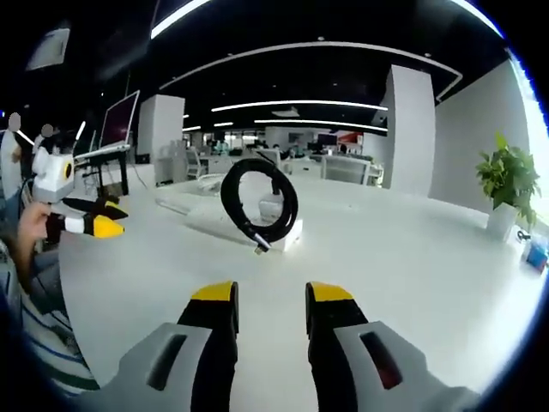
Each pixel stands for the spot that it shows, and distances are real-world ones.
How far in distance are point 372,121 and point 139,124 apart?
6328 mm

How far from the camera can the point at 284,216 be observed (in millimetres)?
226

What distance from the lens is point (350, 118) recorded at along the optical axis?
4.204 meters

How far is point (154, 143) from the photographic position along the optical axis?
362.2 cm

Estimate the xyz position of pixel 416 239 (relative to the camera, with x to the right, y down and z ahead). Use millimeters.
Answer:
(314, 73, 303)

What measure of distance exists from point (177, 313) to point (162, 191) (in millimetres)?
564

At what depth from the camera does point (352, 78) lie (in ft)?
8.610

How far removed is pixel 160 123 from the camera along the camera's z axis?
3.622m

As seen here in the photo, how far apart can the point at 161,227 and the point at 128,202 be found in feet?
0.944

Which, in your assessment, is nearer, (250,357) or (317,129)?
(250,357)

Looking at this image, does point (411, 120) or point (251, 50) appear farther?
point (251, 50)

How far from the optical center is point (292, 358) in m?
0.104

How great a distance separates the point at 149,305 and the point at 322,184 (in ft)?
2.723

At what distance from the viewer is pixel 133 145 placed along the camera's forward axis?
3712 mm

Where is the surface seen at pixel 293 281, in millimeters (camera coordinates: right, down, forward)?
(25, 89, 201)

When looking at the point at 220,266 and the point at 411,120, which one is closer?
the point at 220,266

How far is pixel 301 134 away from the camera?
15.788 feet
